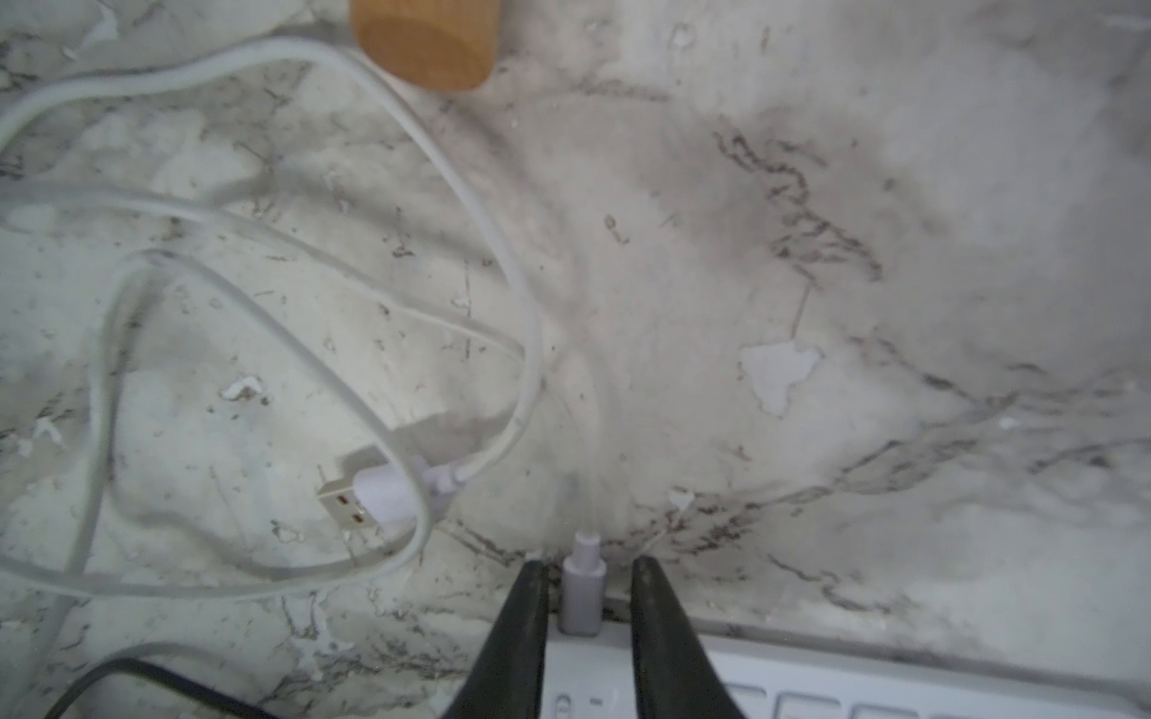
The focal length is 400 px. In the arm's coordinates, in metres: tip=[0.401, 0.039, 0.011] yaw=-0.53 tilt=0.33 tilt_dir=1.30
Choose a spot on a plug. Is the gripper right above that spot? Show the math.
Plug: at (581, 591)
Going straight down, the gripper lands at: (580, 586)
Error right in the picture ≈ 0.001 m
Error up in the picture ≈ 0.001 m
Picture right, in the arm's axes = (cos(yaw), sin(yaw)) = (cos(-0.53), sin(-0.53)) = (0.863, -0.506)
Picture up, in the arm's axes = (-sin(yaw), cos(yaw)) = (0.506, 0.863)
Move = error right · picture right + error up · picture up = 0.001 · (0.863, -0.506) + 0.001 · (0.506, 0.863) = (0.001, 0.000) m
Target = tip + move = (0.401, 0.039) + (0.001, 0.000) = (0.402, 0.039) m
Distance to move = √(0.001² + 0.000²) = 0.001 m
Lined up (within 0.02 m)? 0.001 < 0.02, so yes
